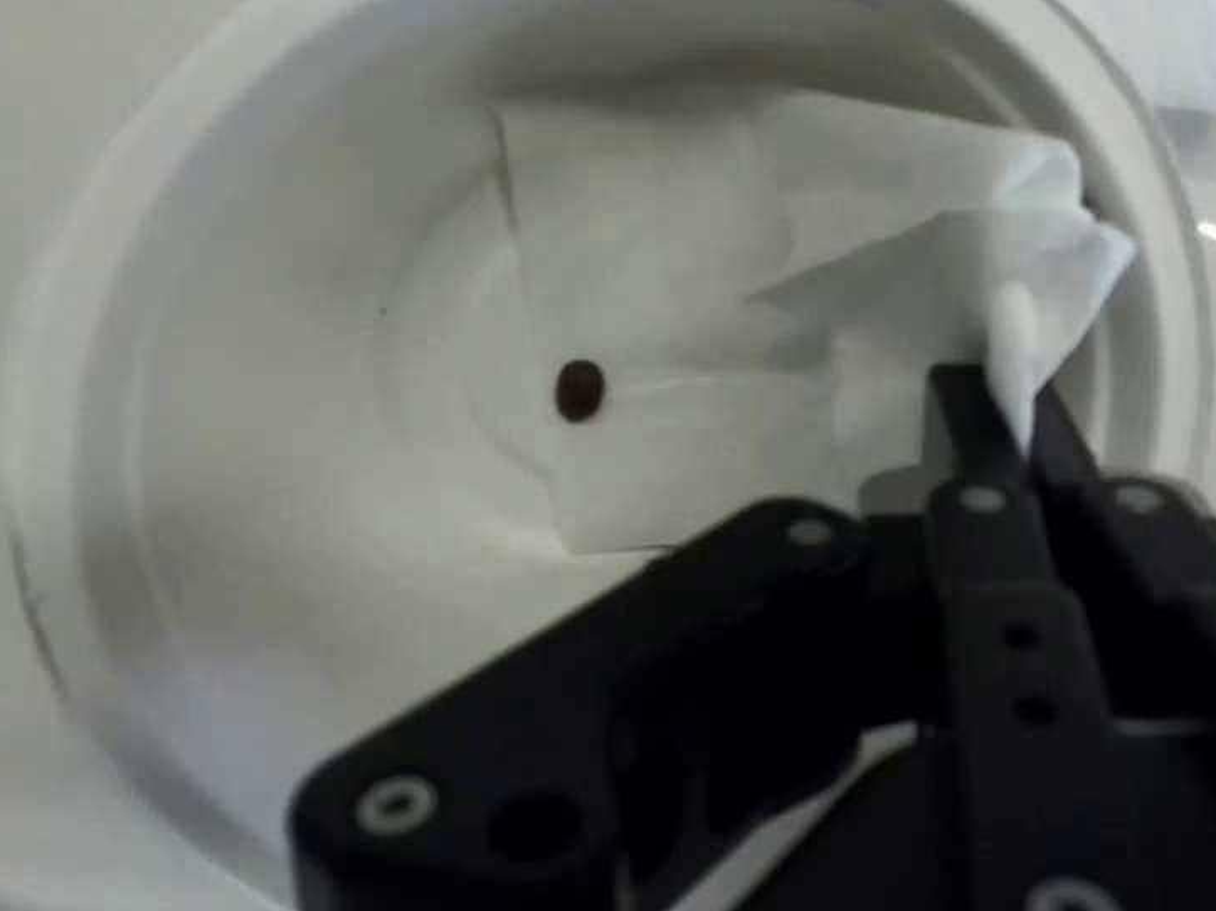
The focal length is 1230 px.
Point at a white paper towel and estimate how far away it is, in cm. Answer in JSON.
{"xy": [791, 242], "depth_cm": 17.8}
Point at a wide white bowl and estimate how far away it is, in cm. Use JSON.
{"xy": [268, 419], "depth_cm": 18.2}
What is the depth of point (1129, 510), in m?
0.13
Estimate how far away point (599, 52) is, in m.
0.18
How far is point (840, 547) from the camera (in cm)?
11.9
